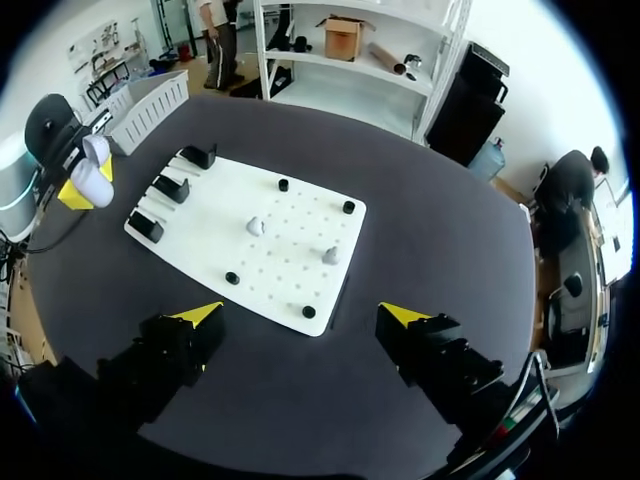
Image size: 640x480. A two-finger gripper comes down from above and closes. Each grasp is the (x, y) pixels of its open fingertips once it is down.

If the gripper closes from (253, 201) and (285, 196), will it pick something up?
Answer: No

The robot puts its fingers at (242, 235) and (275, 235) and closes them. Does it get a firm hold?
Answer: Yes

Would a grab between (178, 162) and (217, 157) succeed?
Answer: No

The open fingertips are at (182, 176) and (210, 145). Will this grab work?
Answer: Yes

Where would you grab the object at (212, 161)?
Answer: [[199, 174], [209, 148]]

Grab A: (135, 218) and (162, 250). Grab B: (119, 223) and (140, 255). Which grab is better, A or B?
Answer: A

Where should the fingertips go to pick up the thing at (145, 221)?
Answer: [[141, 245], [157, 216]]

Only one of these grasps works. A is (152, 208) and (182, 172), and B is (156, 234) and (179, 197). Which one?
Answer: A

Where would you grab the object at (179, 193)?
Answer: [[166, 210], [176, 176]]

